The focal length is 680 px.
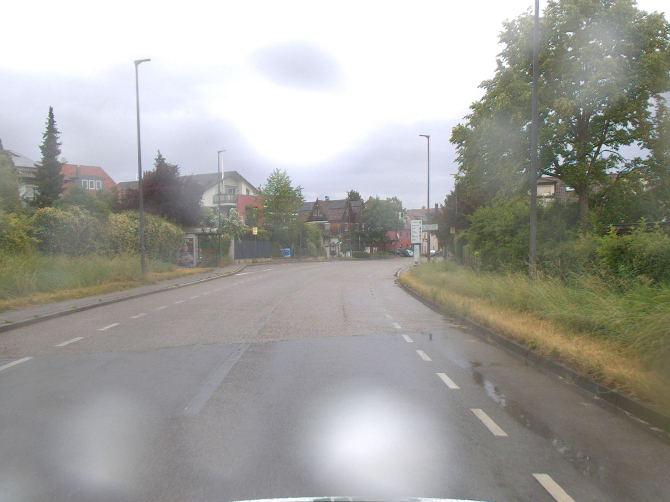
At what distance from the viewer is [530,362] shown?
384 inches

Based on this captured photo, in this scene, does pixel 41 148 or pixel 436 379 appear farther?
pixel 41 148

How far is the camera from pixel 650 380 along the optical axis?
6606mm

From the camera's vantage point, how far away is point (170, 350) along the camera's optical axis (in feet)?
33.3

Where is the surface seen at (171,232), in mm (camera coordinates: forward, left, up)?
(40674, 9882, 1064)

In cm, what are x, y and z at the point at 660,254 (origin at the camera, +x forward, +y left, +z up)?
(1548, -743, -8)

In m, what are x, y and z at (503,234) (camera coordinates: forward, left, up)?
(34.75, -8.63, 0.78)

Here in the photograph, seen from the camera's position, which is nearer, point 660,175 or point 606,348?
point 606,348

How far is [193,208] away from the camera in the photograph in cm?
4695

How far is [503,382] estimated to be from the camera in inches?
320

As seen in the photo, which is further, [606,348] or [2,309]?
[2,309]

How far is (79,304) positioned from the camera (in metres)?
16.3

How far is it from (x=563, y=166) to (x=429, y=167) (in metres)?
15.2

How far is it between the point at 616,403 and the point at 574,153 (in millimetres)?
19523

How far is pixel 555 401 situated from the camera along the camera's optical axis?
6.98 m

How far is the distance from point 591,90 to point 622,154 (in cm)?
440

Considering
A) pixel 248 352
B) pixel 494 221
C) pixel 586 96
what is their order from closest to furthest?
pixel 248 352 < pixel 586 96 < pixel 494 221

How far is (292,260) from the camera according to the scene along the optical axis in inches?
3100

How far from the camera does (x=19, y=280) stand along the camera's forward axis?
18.6 m

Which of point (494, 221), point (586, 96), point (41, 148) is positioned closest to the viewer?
point (586, 96)

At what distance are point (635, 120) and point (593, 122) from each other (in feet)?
5.30

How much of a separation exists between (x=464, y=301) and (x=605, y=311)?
311 inches

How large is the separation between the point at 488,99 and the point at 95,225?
1756 cm
